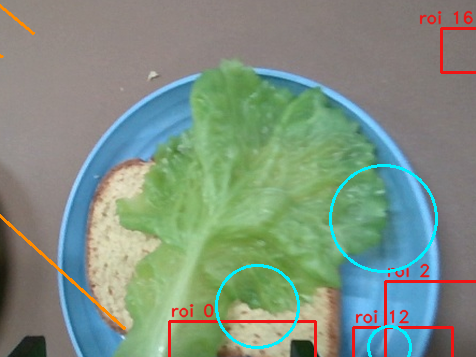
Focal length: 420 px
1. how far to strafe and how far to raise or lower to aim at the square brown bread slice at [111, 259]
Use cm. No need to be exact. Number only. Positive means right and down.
(-4, -2)
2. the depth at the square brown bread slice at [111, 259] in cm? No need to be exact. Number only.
23
